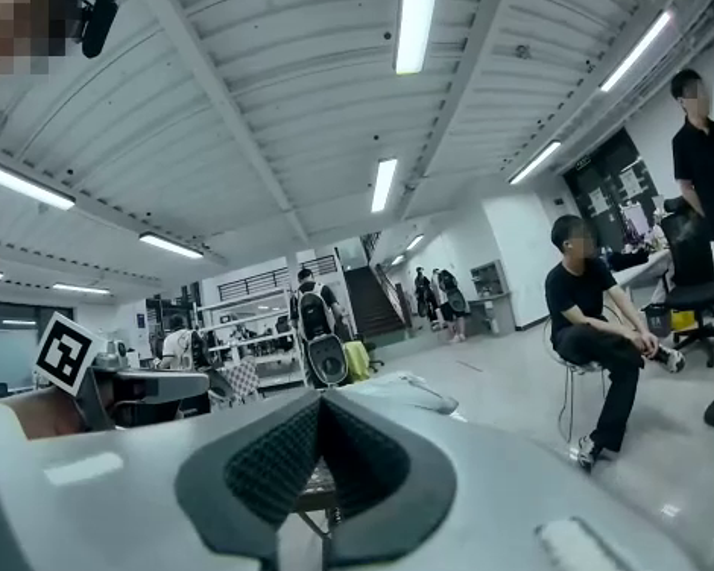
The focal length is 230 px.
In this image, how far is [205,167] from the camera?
6.294 ft

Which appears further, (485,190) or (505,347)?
(485,190)

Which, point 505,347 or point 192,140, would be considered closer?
point 192,140

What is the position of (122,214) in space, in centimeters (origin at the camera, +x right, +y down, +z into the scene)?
(-283.2, -86.7, 185.2)

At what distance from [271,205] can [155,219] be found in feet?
5.523

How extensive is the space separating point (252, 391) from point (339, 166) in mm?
3269

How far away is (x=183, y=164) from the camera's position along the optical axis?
1.733 m

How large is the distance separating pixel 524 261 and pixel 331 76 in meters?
4.188

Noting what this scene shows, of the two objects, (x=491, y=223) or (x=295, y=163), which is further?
(x=491, y=223)

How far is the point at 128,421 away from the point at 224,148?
2454 millimetres

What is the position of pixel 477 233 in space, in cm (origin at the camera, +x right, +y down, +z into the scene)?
(239.0, -100.5, 427.3)

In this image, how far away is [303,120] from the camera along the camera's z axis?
182.0cm

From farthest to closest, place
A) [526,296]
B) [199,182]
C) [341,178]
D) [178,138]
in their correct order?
[526,296], [341,178], [199,182], [178,138]

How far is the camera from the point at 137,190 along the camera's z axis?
1.710 metres

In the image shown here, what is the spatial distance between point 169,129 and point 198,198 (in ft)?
3.741

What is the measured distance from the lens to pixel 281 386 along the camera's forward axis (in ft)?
12.777

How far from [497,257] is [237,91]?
14.490ft

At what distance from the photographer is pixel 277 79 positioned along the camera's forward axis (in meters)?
1.311

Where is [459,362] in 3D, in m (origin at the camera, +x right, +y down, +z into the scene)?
(1.535, 1.129, 3.248)

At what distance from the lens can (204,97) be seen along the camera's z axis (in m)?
1.204

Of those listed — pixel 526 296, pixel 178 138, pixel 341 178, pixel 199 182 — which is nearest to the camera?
pixel 178 138

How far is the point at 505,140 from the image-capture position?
2.864m

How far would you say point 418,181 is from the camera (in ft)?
10.523
